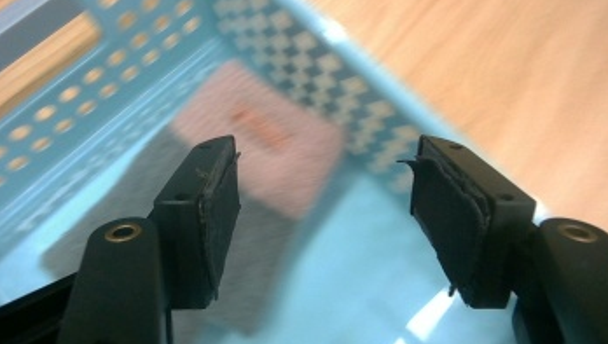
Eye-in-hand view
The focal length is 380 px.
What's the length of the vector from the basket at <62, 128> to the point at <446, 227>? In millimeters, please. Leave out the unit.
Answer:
204
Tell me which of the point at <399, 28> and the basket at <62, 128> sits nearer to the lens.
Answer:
basket at <62, 128>
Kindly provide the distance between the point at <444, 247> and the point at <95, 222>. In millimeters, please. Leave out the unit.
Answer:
195
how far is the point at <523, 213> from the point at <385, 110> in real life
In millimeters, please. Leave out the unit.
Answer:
92
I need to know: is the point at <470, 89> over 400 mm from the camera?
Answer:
no
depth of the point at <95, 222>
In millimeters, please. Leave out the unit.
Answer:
214
